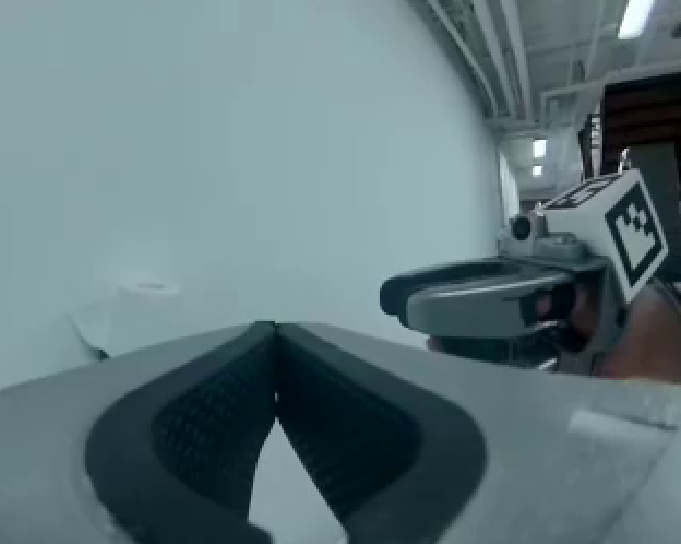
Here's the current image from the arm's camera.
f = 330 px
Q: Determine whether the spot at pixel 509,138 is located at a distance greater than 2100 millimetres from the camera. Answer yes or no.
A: yes
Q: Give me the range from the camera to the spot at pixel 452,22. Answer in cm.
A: 176.0 centimetres
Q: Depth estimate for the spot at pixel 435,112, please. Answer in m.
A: 1.678 metres
